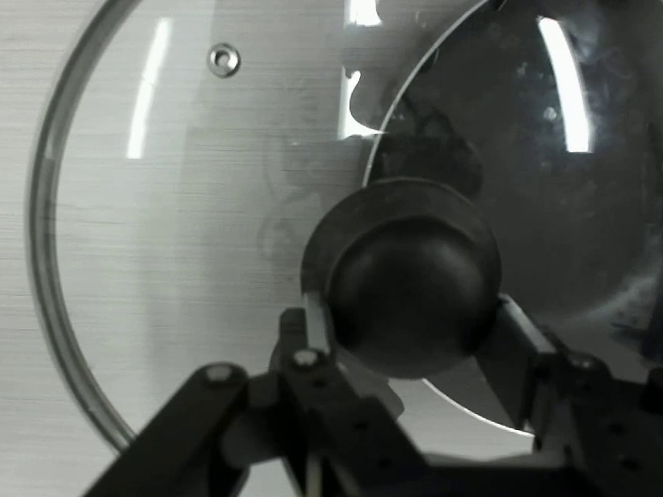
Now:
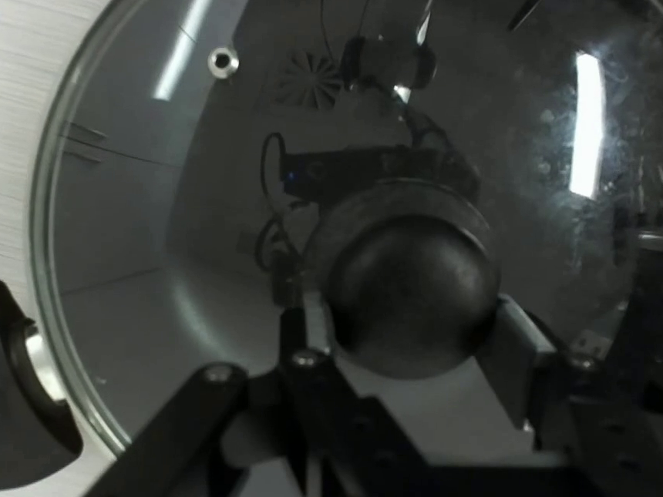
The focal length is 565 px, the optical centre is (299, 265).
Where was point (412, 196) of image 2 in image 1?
moved
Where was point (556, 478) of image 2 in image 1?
on the gripper
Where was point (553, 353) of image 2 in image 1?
on the gripper
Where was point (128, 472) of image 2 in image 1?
on the gripper
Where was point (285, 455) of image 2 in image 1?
on the gripper
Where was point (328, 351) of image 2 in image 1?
on the gripper
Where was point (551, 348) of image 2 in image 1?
on the gripper
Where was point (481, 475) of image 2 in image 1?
on the gripper
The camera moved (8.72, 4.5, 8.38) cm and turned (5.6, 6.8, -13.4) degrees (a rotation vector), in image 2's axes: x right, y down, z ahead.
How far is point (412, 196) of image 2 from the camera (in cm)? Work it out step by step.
Same point in image 1: it moved, so can't triangulate
Depth ≈ 16.5 cm
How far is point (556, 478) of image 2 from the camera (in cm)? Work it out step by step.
Same point in image 1: it moves with the camera, so can't triangulate
Depth ≈ 9.4 cm
